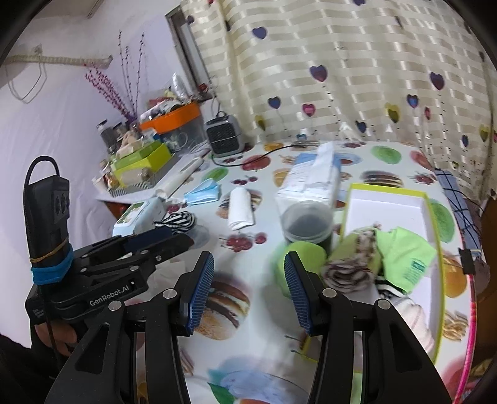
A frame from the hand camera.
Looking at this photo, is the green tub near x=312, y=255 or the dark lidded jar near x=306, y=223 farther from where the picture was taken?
That's the dark lidded jar.
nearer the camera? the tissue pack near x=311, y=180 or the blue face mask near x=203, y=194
the tissue pack
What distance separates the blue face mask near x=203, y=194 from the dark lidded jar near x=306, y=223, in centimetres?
Approximately 26.6 centimetres.
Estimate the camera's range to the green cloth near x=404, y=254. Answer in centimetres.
It's 15.3 centimetres away.
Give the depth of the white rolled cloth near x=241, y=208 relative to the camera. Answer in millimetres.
Estimated at 349 millimetres.
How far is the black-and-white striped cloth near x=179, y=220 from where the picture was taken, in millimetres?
I'd estimate 367 millimetres.
